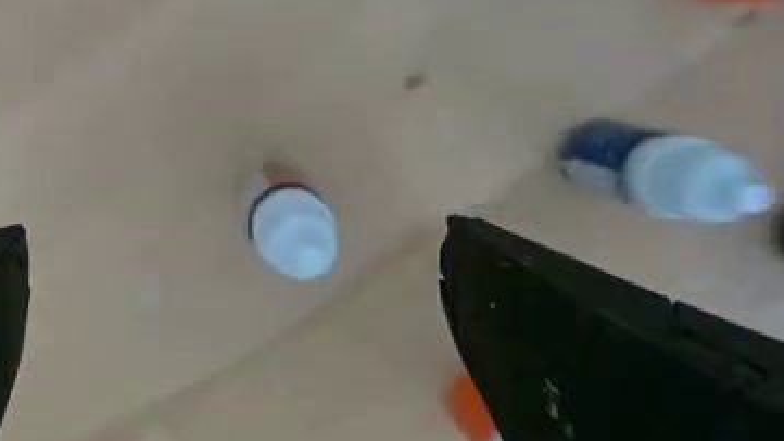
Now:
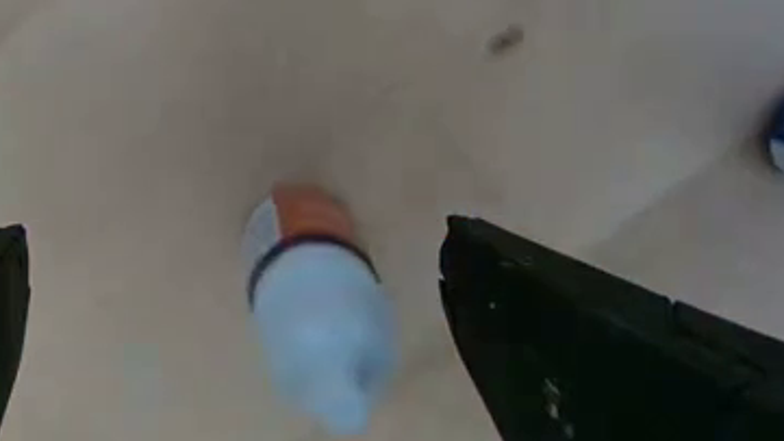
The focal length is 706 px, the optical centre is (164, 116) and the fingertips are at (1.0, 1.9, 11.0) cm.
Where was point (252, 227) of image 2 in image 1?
[248, 184]
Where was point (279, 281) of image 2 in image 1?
[267, 213]
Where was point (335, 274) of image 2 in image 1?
[304, 209]
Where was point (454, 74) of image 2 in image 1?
[380, 101]
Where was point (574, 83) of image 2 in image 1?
[454, 112]
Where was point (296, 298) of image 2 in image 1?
[278, 225]
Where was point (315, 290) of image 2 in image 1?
[291, 219]
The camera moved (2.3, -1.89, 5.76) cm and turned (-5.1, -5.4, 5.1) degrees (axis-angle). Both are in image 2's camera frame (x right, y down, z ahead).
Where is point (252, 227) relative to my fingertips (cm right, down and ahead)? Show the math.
Match in image 1: (248, 184)
Lens distortion: small
With the camera's turn undone = (248, 184) rotated by (5.1, 5.4, -5.1) degrees = (319, 111)
Parallax in y = 111 − 227 = -116 px
Pixels from centre = 111 − 116 = -5 px
Depth = (focal length × move down − pixels from centre × move ahead) / parallax = (706 × (-1.89) − (-5) × 5.76) / (-116) = (-1334.34 − (-28.8)) / (-116) = -1305.54 / (-116) = 11.3 cm
Right of the camera = (x − centre x) × depth / focal length = (252 − 164) × 11.3 / 706 = 1.4 cm
Down from the camera = (y − centre y) × depth / focal length = (227 − 116) × 11.3 / 706 = 1.8 cm
From the fingertips = (right, down, depth) − fingertips = (1.4, 1.8, 11.3) − (1.0, 1.9, 11.0) = (0.4, -0.1, 0.3) cm
Between the fingers? yes
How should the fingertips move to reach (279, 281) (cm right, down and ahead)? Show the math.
Match in image 1: (267, 213)
Lens distortion: small
With the camera's turn undone = (267, 213) rotated by (5.1, 5.4, -5.1) degrees = (341, 138)
Parallax in y = 138 − 281 = -143 px
Pixels from centre = 138 − 116 = 22 px
Depth = (focal length × move down − pixels from centre × move ahead) / parallax = (706 × (-1.89) − 22 × 5.76) / (-143) = (-1334.34 − 126.72) / (-143) = -1461.06 / (-143) = 10.2 cm
Right of the camera = (x − centre x) × depth / focal length = (279 − 164) × 10.2 / 706 = 1.7 cm
Down from the camera = (y − centre y) × depth / focal length = (281 − 116) × 10.2 / 706 = 2.4 cm
From the fingertips = (right, down, depth) − fingertips = (1.7, 2.4, 10.2) − (1.0, 1.9, 11.0) = (0.7, 0.5, -0.8) cm
Between the fingers? yes
